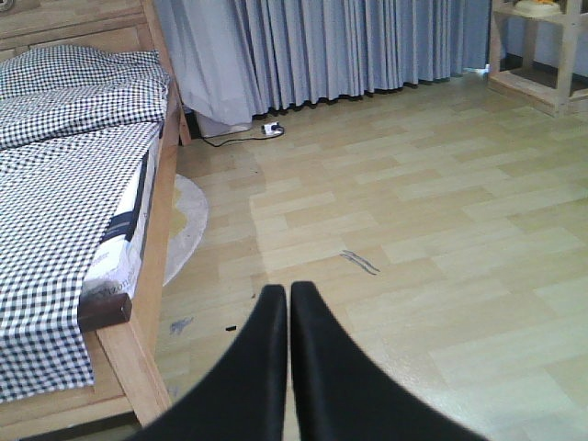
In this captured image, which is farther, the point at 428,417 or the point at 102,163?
the point at 102,163

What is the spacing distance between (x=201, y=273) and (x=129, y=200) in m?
0.541

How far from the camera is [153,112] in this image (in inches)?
71.02

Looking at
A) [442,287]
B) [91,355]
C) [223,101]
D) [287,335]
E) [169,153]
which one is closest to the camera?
[287,335]

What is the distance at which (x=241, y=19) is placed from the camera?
279.6cm

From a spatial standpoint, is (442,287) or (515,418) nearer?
(515,418)

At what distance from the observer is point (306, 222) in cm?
189.3

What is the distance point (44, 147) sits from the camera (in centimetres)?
168.4

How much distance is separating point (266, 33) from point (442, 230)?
1.773 meters

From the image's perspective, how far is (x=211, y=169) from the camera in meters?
2.507

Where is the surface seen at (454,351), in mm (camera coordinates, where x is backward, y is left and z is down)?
(-1240, -459, 406)

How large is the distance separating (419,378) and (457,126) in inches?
67.66

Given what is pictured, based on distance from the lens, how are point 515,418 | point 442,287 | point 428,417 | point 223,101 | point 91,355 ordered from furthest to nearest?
point 223,101, point 442,287, point 515,418, point 91,355, point 428,417

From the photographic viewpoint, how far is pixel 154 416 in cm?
103.9

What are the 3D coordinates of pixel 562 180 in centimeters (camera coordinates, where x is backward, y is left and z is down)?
(-189.6, -114.7, -8.6)

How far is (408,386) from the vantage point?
1165mm

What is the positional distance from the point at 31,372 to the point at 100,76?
6.042 ft

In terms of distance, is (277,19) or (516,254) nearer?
(516,254)

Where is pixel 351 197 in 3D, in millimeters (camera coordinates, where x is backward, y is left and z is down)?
(-2017, -298, -14)

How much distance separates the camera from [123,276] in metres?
0.970

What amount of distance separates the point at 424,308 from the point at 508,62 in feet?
7.999

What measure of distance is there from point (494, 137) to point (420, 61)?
102.3cm

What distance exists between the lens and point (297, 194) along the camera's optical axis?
2.124m
